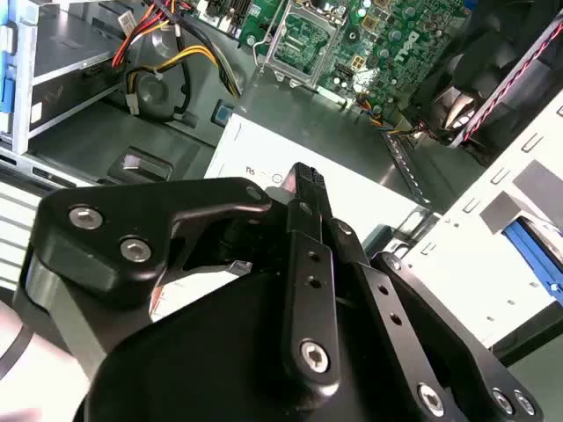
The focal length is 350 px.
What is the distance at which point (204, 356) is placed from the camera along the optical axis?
63mm

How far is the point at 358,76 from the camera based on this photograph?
31.2 cm

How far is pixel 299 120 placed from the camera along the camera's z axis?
0.782ft

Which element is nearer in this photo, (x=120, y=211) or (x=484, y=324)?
(x=120, y=211)

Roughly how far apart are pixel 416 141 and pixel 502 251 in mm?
238

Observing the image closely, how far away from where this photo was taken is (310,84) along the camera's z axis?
29.8cm

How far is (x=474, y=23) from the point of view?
0.767ft

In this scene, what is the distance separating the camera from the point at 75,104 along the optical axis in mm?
258

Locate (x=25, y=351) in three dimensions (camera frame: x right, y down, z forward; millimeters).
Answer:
(-284, 158, 382)

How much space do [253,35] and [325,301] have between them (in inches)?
11.04

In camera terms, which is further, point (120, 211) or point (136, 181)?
point (136, 181)

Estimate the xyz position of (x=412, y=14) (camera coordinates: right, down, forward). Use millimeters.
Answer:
(108, -160, 283)

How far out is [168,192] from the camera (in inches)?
3.66

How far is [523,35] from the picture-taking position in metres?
0.188

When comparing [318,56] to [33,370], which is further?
[33,370]

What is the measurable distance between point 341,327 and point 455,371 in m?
0.033

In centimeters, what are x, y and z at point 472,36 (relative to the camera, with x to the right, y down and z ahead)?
(13.0, -11.7, 23.3)

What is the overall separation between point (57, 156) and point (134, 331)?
0.239 metres

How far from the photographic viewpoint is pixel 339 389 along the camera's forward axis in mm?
69

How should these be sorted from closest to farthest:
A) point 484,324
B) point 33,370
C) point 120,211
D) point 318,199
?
1. point 120,211
2. point 318,199
3. point 33,370
4. point 484,324

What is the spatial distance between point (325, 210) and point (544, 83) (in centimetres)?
13.8

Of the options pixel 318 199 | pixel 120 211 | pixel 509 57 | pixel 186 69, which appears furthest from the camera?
pixel 186 69

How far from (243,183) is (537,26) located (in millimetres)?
182
